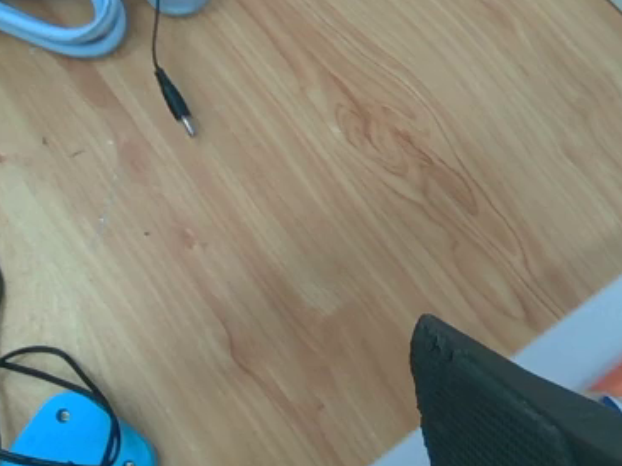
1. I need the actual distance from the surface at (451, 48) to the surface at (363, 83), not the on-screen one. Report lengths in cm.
They're about 4.8 cm apart.
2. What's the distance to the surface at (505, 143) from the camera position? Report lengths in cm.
The depth is 36.0 cm.
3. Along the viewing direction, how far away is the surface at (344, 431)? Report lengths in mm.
About 319 mm.
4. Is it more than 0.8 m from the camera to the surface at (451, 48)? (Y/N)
N
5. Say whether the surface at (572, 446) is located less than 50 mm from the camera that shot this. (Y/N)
N
